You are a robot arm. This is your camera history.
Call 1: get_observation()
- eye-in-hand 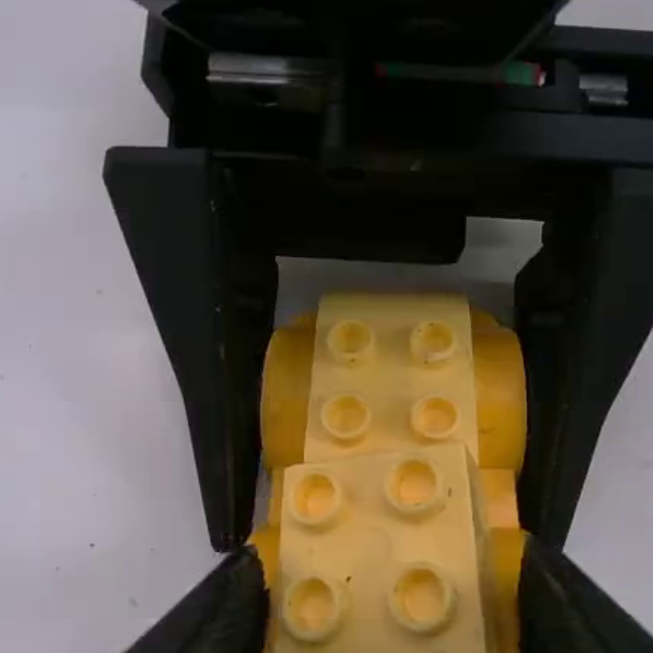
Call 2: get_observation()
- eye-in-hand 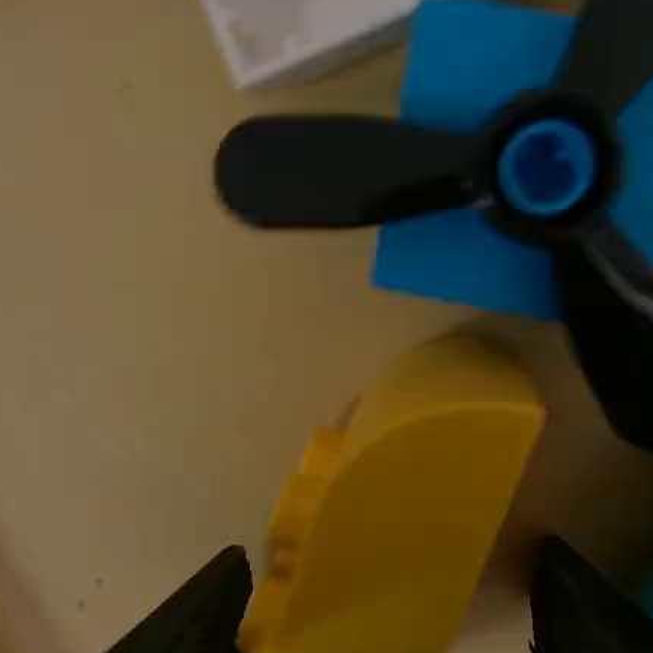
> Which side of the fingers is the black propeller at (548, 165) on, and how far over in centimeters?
right: 1.6 centimeters
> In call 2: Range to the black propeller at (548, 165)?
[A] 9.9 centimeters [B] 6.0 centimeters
[B]
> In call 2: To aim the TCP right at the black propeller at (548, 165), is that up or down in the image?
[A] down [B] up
[B]
